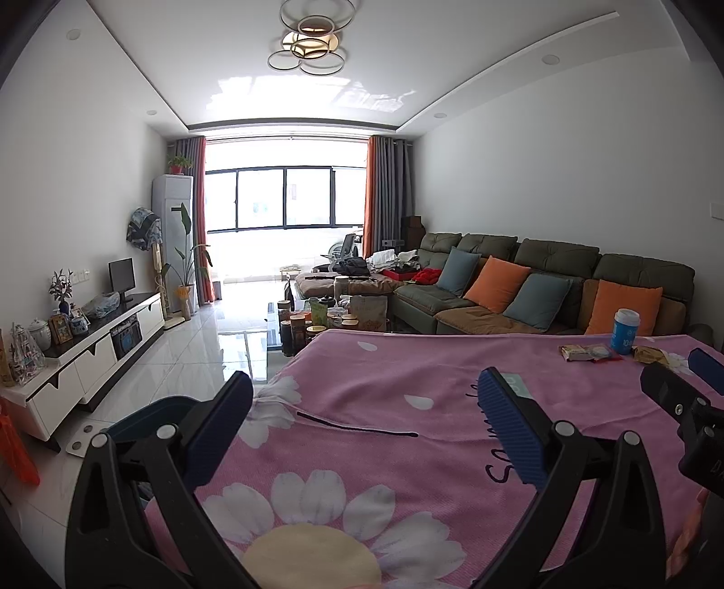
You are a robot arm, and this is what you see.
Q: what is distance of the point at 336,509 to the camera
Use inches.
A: Estimated at 5.9 inches.
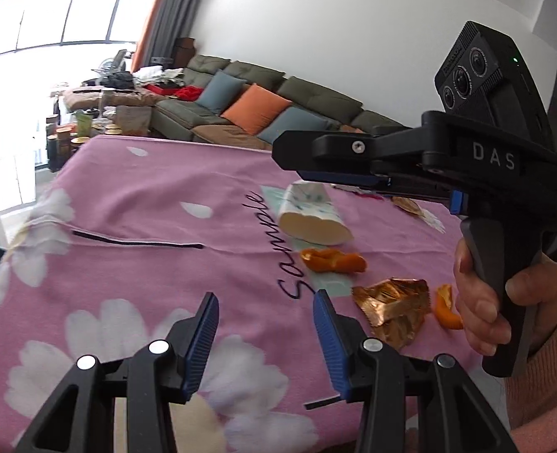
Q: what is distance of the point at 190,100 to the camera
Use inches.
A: Estimated at 80.2 inches.
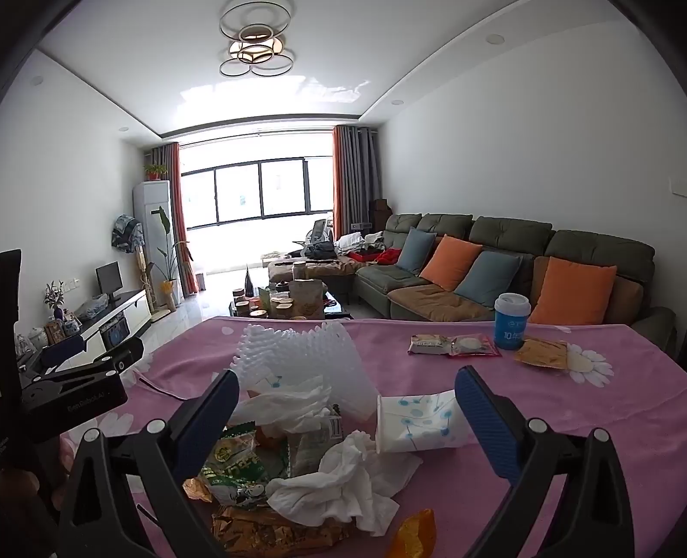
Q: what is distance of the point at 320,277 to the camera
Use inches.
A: Estimated at 96.2 inches.
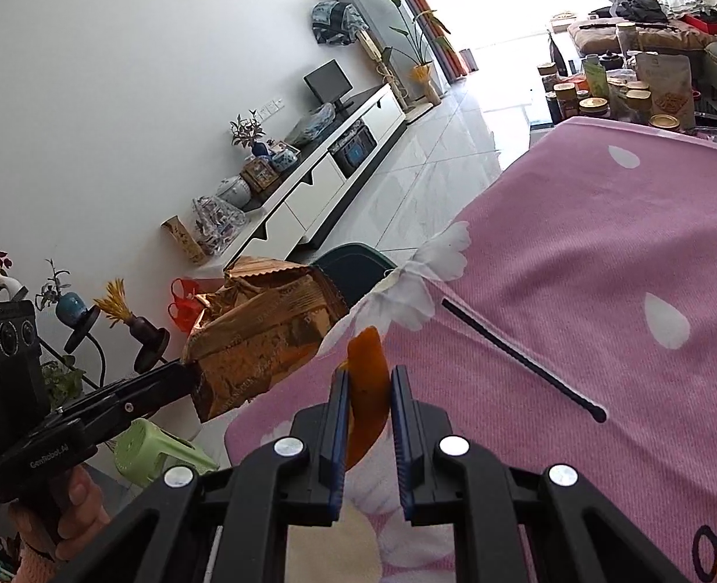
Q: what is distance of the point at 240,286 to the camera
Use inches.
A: Estimated at 7.4 inches.
